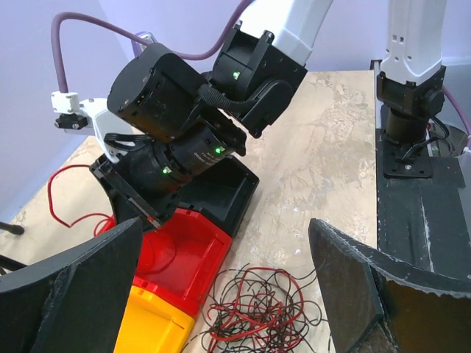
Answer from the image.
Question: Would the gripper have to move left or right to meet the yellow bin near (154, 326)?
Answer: left

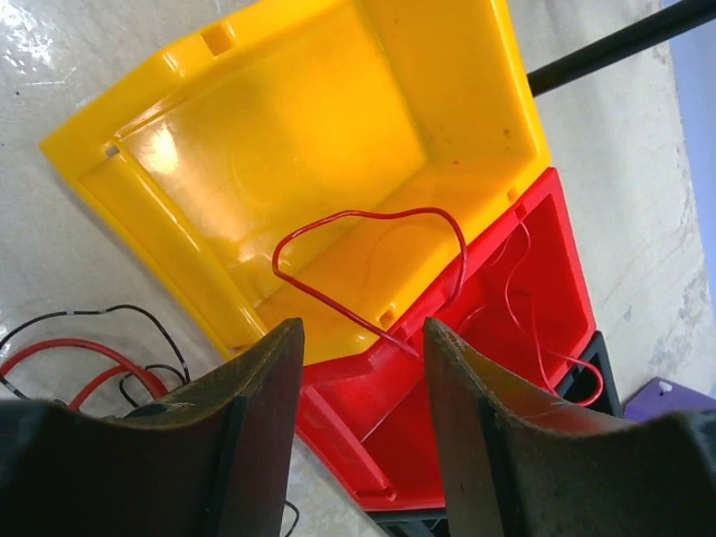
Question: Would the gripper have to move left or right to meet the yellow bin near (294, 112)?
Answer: left

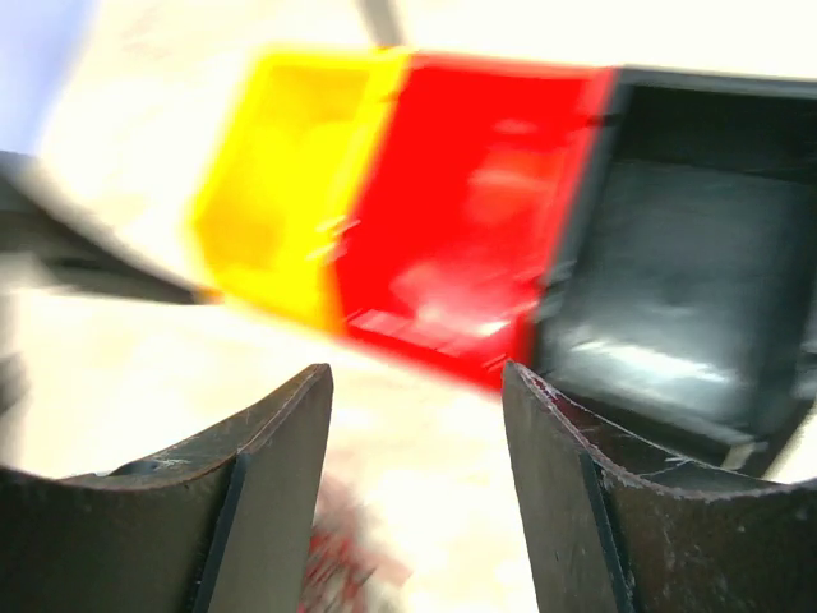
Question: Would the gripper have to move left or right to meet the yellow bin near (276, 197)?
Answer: left

